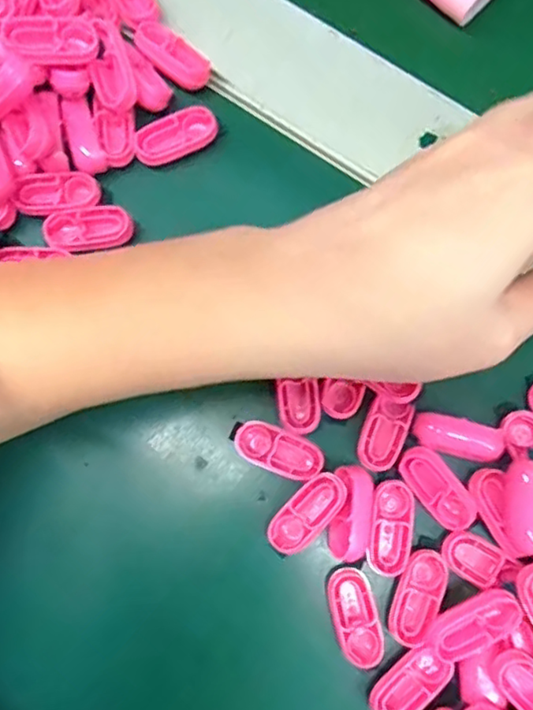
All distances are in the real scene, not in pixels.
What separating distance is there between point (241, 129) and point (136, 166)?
0.153 feet

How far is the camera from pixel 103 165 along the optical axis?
0.830 feet

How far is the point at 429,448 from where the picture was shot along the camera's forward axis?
233 millimetres

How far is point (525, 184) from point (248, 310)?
3.15 inches

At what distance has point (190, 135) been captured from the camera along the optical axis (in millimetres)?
257

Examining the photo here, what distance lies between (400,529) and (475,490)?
0.032 m

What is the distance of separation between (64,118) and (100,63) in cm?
2.5

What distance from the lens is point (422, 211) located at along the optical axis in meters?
0.170

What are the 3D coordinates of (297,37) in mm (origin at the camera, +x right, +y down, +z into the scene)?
(13, -135, 270)

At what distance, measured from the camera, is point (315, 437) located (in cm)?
24.2

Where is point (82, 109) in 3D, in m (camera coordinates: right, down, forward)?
(-0.073, -0.097, 0.251)

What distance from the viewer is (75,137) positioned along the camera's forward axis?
0.823 feet

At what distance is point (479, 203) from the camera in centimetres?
16.6

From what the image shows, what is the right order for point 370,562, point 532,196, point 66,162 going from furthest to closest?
point 66,162 → point 370,562 → point 532,196

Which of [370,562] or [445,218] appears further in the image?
[370,562]

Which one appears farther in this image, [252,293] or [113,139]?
[113,139]

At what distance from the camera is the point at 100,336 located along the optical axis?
0.564ft

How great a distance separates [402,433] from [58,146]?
0.174 m

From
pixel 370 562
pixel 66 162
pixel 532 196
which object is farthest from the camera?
pixel 66 162

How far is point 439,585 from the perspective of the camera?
0.225 metres

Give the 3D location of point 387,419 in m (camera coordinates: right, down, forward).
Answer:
(0.046, 0.025, 0.236)

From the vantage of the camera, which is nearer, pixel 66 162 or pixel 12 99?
pixel 12 99
